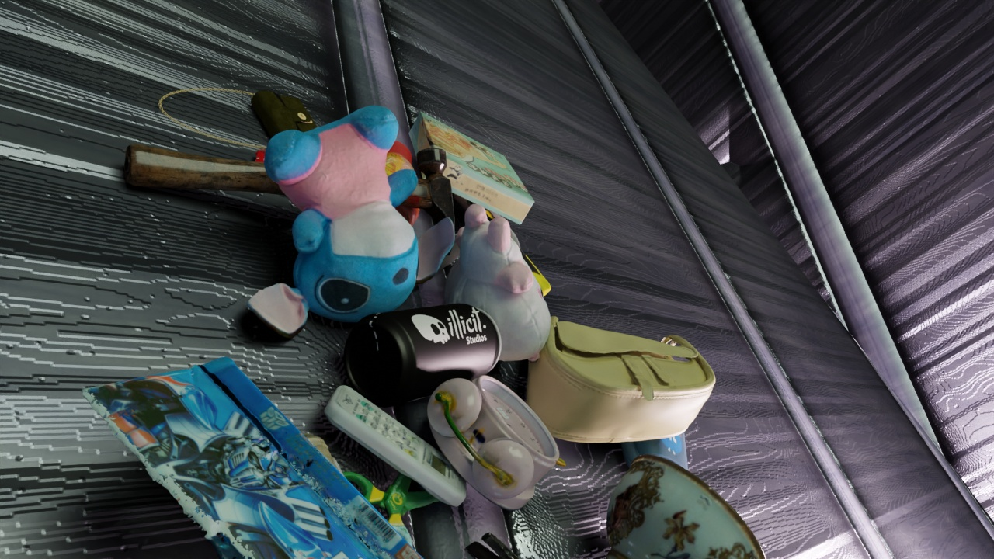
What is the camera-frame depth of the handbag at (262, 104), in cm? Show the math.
Edge pixels: (161, 112), (315, 122)
Actual size parallel to the image plane ≈ 16.1 cm
Apparent size = sqrt((315 - 161)^2 + (122 - 112)^2) = 154 px
Focal length ≈ 710 px
Distance = focal length * actual size / apparent size = 710 * 16.1 / 154 = 74.2 cm
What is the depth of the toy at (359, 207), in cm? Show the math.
Edge pixels: (356, 110), (356, 322)
Actual size parallel to the image plane ≈ 18.9 cm
Apparent size = 322 - 110 = 212 px
Distance = focal length * actual size / apparent size = 710 * 18.9 / 212 = 63.3 cm
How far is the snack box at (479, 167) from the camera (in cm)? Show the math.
Edge pixels: (410, 135), (534, 203)
Actual size parallel to the image plane ≈ 18.8 cm
Apparent size = sqrt((534 - 410)^2 + (203 - 135)^2) = 141 px
Distance = focal length * actual size / apparent size = 710 * 18.8 / 141 = 94.7 cm
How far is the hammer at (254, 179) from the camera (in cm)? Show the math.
Edge pixels: (125, 164), (431, 202)
Actual size parallel to the image plane ≈ 29.7 cm
Apparent size = sqrt((431 - 125)^2 + (202 - 164)^2) = 308 px
Distance = focal length * actual size / apparent size = 710 * 29.7 / 308 = 68.5 cm
